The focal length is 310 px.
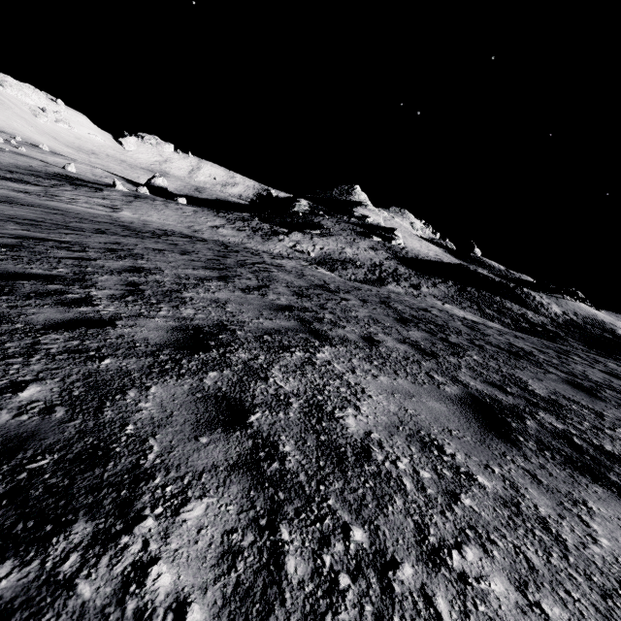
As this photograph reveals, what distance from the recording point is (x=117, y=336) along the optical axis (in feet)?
9.19

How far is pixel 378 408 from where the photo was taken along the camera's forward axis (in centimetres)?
258

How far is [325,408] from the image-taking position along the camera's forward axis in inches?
90.7

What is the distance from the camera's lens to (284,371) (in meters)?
2.83

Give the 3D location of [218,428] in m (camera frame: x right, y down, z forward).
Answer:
(-0.49, 0.64, 1.67)

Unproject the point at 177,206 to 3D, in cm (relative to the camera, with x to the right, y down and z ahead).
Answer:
(-1421, -1111, 3306)

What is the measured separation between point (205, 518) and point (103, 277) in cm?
515

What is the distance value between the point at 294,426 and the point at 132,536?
41.2 inches

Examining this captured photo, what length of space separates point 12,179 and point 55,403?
105 feet

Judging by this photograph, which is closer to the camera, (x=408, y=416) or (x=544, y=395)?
(x=408, y=416)

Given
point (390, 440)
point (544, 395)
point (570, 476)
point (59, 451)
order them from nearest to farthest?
point (59, 451)
point (390, 440)
point (570, 476)
point (544, 395)

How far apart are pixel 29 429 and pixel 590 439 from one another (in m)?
4.70

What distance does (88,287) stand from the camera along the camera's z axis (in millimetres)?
4289

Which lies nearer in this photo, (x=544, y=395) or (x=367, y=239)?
(x=544, y=395)

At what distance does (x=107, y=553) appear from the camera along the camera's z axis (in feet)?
2.97

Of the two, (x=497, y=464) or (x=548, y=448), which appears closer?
(x=497, y=464)

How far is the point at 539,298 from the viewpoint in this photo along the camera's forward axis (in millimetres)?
31500

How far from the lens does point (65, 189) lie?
25.8m

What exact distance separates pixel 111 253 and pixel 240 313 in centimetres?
470

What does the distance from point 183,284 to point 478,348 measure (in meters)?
6.90

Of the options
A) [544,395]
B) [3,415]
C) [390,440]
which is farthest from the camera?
[544,395]

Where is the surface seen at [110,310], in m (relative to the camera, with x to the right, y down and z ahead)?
(-2.35, -0.01, 3.64)

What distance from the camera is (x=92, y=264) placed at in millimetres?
5867
